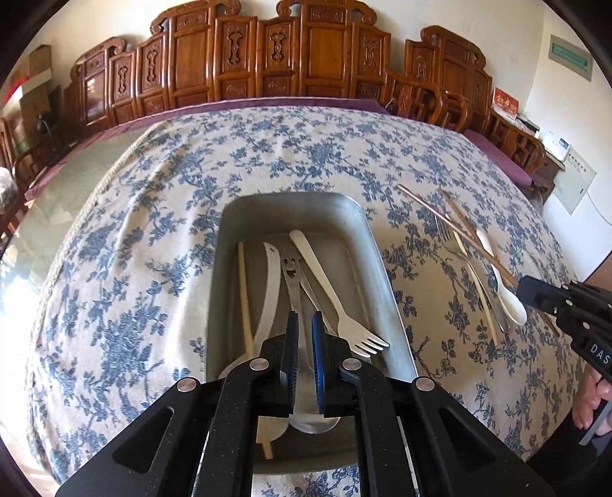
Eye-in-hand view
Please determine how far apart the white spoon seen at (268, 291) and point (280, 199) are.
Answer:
8.4 centimeters.
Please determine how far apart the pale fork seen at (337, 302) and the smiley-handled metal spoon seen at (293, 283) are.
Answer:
4.3 centimeters.
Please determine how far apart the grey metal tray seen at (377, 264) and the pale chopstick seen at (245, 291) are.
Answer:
11.0 centimeters.
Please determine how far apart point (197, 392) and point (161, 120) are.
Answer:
121.7 centimeters.
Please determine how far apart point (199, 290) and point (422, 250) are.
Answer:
23.9 centimeters.
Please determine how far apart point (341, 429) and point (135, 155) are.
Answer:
56.2 centimeters.
